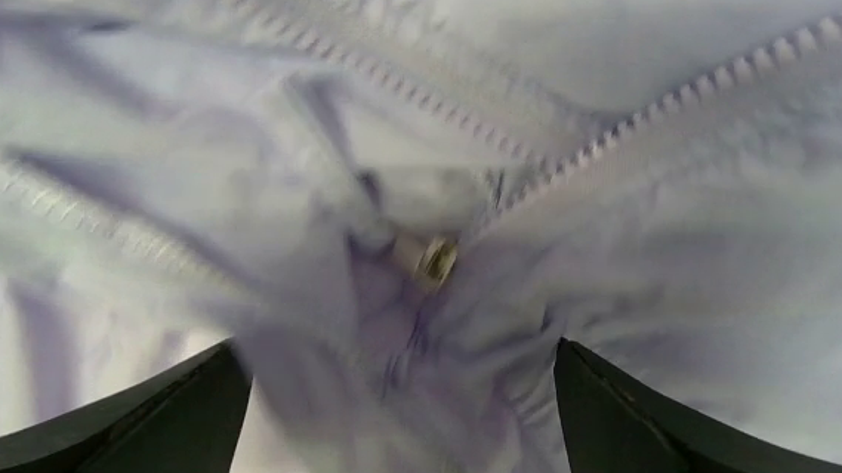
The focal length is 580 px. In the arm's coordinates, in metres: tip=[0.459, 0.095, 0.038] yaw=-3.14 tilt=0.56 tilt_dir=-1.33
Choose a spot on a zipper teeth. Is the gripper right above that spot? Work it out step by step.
Zipper teeth: at (776, 56)
Spot straight below the gripper: (408, 337)
Gap right in the image ≈ 0.080 m
Gap up in the image ≈ 0.072 m
Image right, in the arm's axes = (cos(yaw), sin(yaw)) = (cos(-3.14), sin(-3.14)) = (-1.000, -0.002)
Image up, in the arm's axes = (-sin(yaw), cos(yaw)) = (0.002, -1.000)
Move = gap right × image right + gap up × image up = 0.080 × (-1.000, -0.002) + 0.072 × (0.002, -1.000) = (-0.080, -0.072) m
New position = tip + move = (0.459, 0.095) + (-0.080, -0.072) = (0.379, 0.023) m
Length of the move = √((-0.080)² + (-0.072)²) = 0.108 m
Lined up (within 0.02 m)? 0.108 ≥ 0.02, so no
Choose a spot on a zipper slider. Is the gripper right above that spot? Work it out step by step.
Zipper slider: at (428, 260)
Spot straight below the gripper: (408, 337)
Gap right in the image ≈ 0.006 m
Gap up in the image ≈ 0.023 m
Image right, in the arm's axes = (cos(yaw), sin(yaw)) = (cos(-3.14), sin(-3.14)) = (-1.000, -0.002)
Image up, in the arm's axes = (-sin(yaw), cos(yaw)) = (0.002, -1.000)
Move = gap right × image right + gap up × image up = 0.006 × (-1.000, -0.002) + 0.023 × (0.002, -1.000) = (-0.006, -0.023) m
New position = tip + move = (0.459, 0.095) + (-0.006, -0.023) = (0.453, 0.072) m
Length of the move = √((-0.006)² + (-0.023)²) = 0.024 m
Lined up (within 0.02 m)? 0.024 ≥ 0.02, so no
